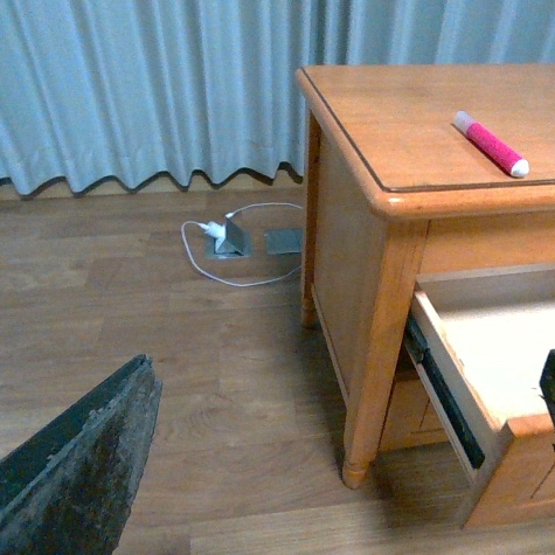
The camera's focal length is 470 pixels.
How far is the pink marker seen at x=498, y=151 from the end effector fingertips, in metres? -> 0.355
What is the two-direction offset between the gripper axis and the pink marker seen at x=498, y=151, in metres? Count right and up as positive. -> (0.160, -0.031)
